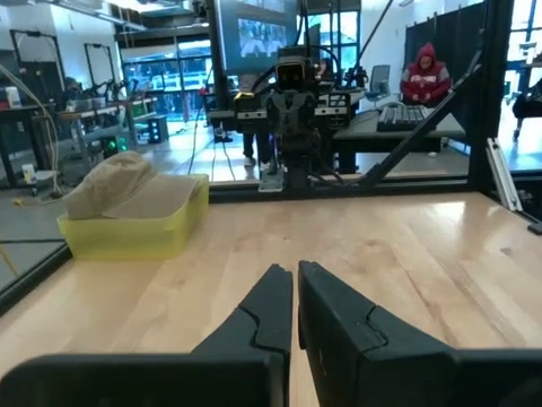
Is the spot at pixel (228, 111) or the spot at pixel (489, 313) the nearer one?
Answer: Going with the spot at pixel (489, 313).
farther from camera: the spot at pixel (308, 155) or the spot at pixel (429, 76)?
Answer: Farther: the spot at pixel (429, 76)
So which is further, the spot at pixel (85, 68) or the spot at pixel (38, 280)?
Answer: It would be the spot at pixel (85, 68).
